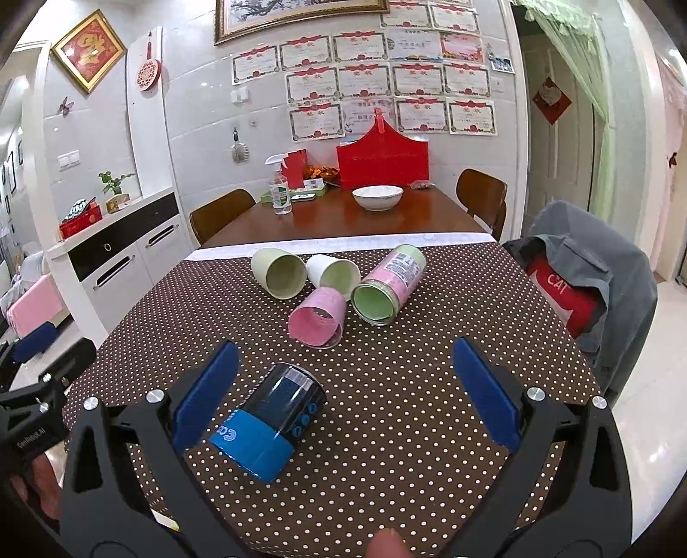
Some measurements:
What's the depth of the cylindrical plastic cup located at 270,424 in this frame? Tell me briefly. The cylindrical plastic cup located at 270,424 sits about 18.6 centimetres away.
What's the camera depth reading for the pink paper cup located at 317,317? Tell me briefly. 34.4 centimetres, roughly.
What depth does the camera see the surface at 466,128 at? Tell me briefly. Depth: 116.9 centimetres.
The surface at 317,476 and the brown white-dotted tablecloth located at 408,386: which of them is farther from the lens? Tell me briefly. My answer is the brown white-dotted tablecloth located at 408,386.
Taking 60 centimetres as the threshold, is the surface at 375,416 beyond it from the camera? Answer yes or no. No
Can you tell me whether the surface at 500,346 or the surface at 351,84 is closer to the camera? Tell me briefly. The surface at 500,346, by the look of it.
So which is further, the surface at 342,326 or the surface at 349,318? Tell me briefly. I'd go with the surface at 349,318.
